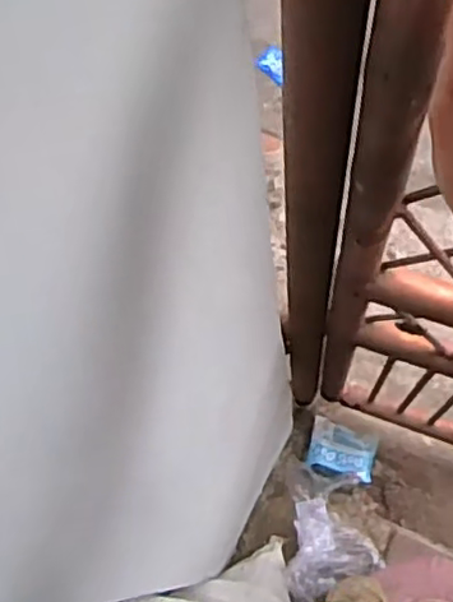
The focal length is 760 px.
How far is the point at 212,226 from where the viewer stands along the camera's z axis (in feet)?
1.565

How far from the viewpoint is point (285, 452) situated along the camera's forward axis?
158.3 cm

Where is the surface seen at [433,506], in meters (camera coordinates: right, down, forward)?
(0.430, 0.431, 1.540)

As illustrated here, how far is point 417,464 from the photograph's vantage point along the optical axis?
60.99 inches

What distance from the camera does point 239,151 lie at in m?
0.468

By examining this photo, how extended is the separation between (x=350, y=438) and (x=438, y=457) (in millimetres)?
183

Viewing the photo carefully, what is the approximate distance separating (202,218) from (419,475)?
1.247m

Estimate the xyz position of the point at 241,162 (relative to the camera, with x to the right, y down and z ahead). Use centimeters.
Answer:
(1.0, -8.3, 48.4)

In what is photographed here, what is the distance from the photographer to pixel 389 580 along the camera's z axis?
1243 millimetres

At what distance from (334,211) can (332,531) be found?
87.5cm

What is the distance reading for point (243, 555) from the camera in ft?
4.837

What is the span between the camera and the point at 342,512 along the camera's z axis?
150.2 cm

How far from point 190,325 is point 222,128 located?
154mm

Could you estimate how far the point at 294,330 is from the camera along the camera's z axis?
3.543 ft

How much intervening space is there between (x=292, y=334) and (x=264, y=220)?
50.5 cm

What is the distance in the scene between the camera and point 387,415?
1452 millimetres

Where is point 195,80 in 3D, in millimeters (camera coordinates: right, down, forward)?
(-14, -103, 379)
